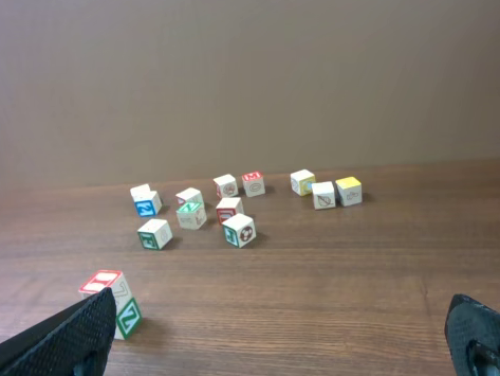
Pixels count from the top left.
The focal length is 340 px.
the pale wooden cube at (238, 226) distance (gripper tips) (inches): 13.9
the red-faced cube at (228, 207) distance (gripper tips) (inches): 15.8
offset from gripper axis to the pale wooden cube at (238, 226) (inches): left 2.2, then down 6.3
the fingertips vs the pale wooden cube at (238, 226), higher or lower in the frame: lower
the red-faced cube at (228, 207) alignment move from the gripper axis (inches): left 3.0, then down 6.3
